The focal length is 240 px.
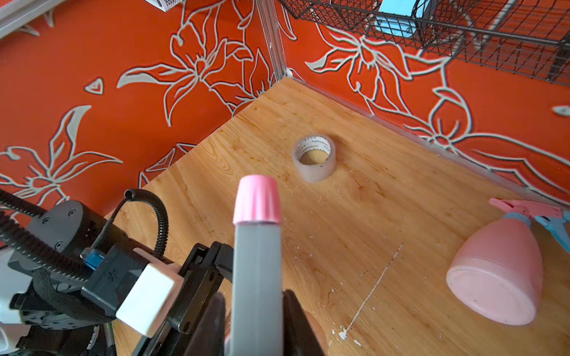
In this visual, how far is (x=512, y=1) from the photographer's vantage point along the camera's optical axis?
33.5 cm

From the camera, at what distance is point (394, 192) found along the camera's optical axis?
0.50m

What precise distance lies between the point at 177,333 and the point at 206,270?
51 millimetres

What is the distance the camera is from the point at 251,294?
0.224 ft

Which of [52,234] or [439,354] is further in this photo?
[439,354]

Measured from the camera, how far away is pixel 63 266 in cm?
13.7

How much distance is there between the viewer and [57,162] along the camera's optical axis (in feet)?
1.74

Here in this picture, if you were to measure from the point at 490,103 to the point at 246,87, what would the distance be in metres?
0.60

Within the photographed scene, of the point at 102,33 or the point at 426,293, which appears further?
the point at 102,33

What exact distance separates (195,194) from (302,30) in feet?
1.62

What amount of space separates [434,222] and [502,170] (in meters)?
0.16

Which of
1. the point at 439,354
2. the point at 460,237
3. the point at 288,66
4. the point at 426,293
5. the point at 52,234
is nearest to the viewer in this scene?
the point at 52,234

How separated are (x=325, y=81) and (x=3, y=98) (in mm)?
744

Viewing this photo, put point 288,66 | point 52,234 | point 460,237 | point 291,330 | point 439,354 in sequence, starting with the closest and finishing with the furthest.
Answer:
1. point 291,330
2. point 52,234
3. point 439,354
4. point 460,237
5. point 288,66

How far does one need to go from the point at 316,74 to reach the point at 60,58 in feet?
2.04

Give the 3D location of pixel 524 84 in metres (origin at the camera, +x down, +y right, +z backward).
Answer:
(-0.125, 0.337, -0.388)

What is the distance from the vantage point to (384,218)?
479 mm

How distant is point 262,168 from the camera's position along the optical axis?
0.60m

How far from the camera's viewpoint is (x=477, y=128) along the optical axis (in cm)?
47.6

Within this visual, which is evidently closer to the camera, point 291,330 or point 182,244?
point 291,330

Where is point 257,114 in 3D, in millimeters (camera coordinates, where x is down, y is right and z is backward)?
(-180, -87, -719)

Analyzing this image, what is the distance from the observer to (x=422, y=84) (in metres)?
0.50

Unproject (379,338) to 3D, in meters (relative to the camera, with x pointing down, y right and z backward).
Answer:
(0.218, 0.134, -0.386)
